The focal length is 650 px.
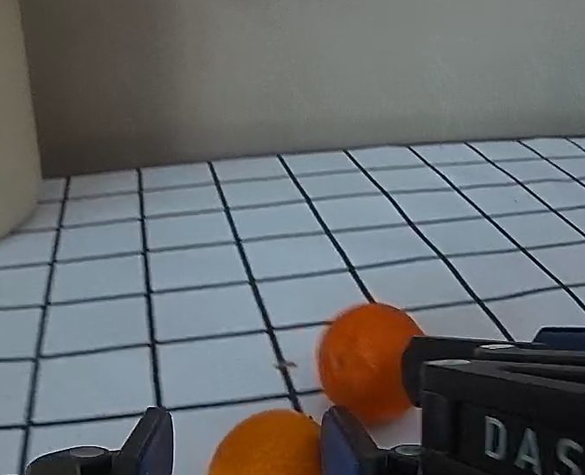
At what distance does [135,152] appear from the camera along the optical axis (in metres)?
0.45

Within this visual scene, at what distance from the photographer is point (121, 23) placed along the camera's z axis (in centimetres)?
41.2

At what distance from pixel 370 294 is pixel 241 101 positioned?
218mm

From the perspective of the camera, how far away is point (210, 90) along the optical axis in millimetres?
447

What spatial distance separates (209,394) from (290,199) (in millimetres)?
173

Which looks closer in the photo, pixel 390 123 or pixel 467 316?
pixel 467 316

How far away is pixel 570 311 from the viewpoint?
0.897 ft

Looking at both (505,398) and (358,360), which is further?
(358,360)

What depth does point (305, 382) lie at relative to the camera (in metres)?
0.23

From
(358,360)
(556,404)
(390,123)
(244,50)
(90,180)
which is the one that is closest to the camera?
(556,404)

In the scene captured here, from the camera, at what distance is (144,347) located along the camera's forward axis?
0.25 metres

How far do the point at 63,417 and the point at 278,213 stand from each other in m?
0.18

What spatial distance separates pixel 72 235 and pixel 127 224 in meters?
0.03

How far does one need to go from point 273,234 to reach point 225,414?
5.45 inches

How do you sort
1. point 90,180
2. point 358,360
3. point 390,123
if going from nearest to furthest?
point 358,360, point 90,180, point 390,123

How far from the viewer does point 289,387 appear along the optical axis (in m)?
0.23

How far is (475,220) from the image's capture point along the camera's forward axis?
1.166ft

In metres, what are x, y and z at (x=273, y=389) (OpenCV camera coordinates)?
(-0.006, 0.054, 0.230)

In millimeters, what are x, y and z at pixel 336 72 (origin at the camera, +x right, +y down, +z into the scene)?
(33, -120, 462)

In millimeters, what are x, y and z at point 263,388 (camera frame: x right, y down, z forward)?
(-10, 54, 231)

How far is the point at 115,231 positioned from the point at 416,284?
161 millimetres

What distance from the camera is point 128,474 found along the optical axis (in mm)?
100

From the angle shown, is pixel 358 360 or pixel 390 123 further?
pixel 390 123
